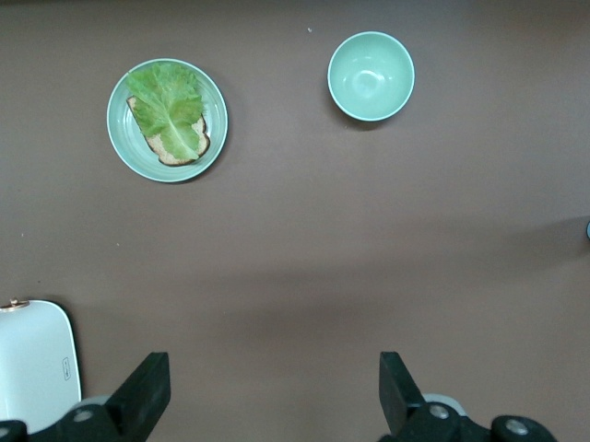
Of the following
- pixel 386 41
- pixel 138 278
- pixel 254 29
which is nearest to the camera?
pixel 386 41

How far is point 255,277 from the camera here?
63.5 centimetres

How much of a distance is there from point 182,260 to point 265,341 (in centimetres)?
20.8

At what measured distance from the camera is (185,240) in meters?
0.629

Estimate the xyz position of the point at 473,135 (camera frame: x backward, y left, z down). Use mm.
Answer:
(-610, -302, -154)

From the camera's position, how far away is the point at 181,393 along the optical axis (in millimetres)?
657

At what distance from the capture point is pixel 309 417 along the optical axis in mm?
661

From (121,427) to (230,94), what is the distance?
1.877ft

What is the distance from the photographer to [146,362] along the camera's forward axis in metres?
0.139

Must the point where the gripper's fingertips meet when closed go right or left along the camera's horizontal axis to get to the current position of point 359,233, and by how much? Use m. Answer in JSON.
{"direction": "right", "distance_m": 0.117}

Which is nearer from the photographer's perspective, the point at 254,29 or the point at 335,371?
the point at 254,29

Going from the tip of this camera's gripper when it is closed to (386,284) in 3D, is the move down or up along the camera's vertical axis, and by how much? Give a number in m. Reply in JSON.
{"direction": "down", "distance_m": 0.043}

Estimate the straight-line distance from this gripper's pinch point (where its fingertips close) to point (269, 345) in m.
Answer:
0.510

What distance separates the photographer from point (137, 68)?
0.574 metres

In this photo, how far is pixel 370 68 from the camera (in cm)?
58.4

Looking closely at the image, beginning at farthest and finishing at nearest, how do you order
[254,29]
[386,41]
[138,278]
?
[138,278] > [254,29] > [386,41]

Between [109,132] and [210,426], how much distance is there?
21.92 inches

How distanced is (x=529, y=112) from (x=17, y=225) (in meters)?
0.914

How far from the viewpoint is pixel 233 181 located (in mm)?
618

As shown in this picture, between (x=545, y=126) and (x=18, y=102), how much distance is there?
2.961 ft

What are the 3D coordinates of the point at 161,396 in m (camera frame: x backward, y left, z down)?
(-0.143, 0.055, 0.069)

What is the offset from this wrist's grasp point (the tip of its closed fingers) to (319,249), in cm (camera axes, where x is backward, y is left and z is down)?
(-46.5, -4.8, -2.0)

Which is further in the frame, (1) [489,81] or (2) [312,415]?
(2) [312,415]

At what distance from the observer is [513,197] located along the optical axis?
621 millimetres

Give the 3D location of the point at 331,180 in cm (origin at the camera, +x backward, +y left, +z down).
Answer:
(-61.8, -5.8, -7.8)

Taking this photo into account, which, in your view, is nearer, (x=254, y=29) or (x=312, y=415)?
(x=254, y=29)

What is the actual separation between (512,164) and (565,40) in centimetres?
21.8
